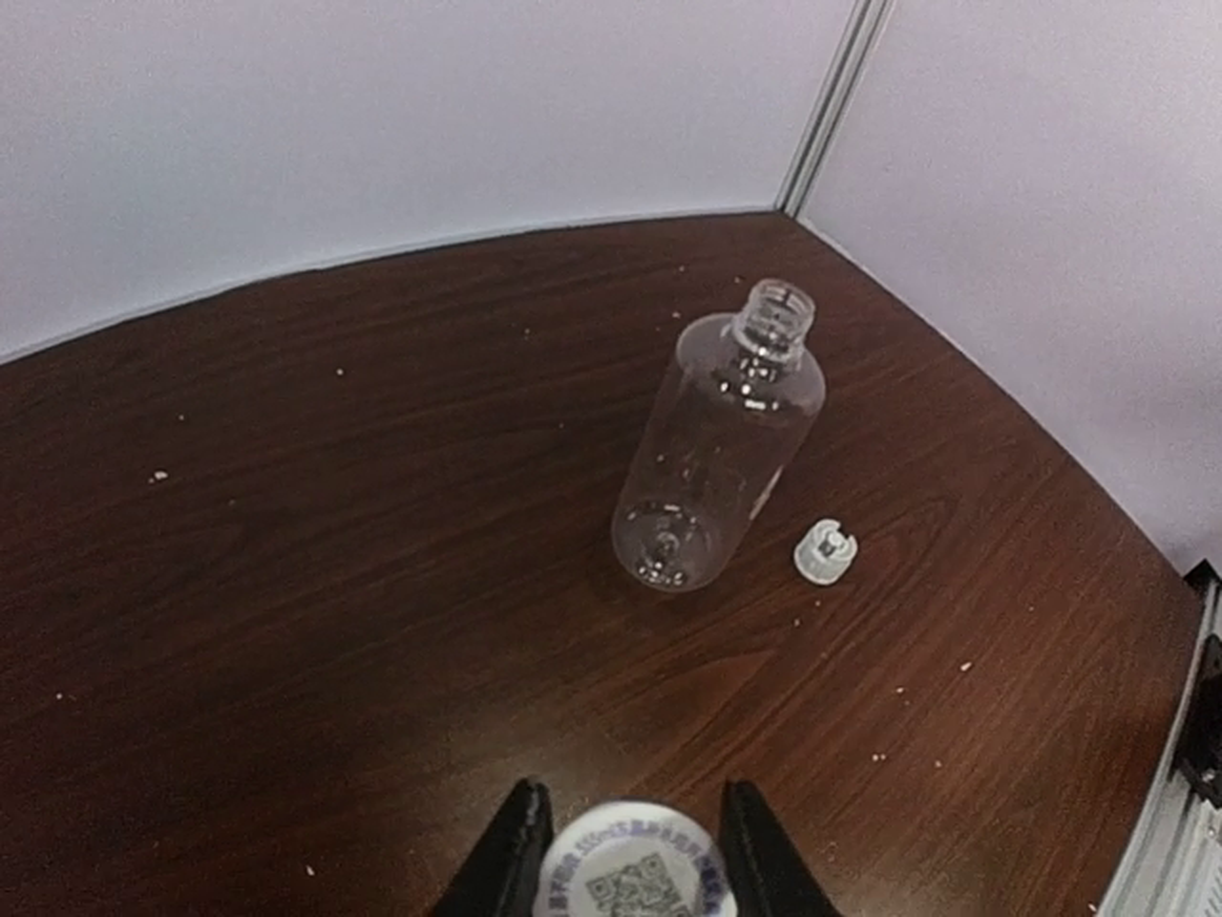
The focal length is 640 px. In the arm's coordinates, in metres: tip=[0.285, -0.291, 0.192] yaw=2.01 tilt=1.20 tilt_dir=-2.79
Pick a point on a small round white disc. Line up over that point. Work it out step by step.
Small round white disc: pixel (629, 877)
Going straight down, the gripper lands at: (634, 811)
Offset right in the image ≈ -0.002 m
Offset up in the image ≈ -0.012 m
Image right, in the arm's axes = (cos(yaw), sin(yaw)) = (cos(2.01), sin(2.01)) = (-0.425, 0.905)
Image up, in the arm's axes = (-sin(yaw), cos(yaw)) = (-0.905, -0.425)
Move = offset right × image right + offset up × image up = -0.002 × (-0.425, 0.905) + (-0.012) × (-0.905, -0.425) = (0.012, 0.003) m
Target = tip + move = (0.285, -0.291) + (0.012, 0.003) = (0.297, -0.288) m
Length of the move = √(0.012² + 0.003²) = 0.012 m
Lined up to begin with (within 0.02 m)? 0.012 < 0.02, so yes
